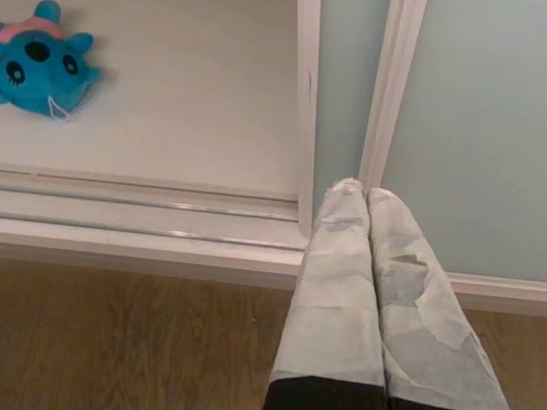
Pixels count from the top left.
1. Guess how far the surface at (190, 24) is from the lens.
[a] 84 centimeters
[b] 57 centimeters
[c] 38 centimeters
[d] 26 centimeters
[a]
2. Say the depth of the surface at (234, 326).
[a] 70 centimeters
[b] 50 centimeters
[a]
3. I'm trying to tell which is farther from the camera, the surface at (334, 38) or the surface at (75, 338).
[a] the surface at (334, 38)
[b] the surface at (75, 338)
[b]
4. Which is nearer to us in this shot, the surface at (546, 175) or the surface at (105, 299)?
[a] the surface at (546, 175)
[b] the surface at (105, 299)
[a]
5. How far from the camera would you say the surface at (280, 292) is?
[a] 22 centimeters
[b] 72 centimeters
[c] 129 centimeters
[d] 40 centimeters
[b]
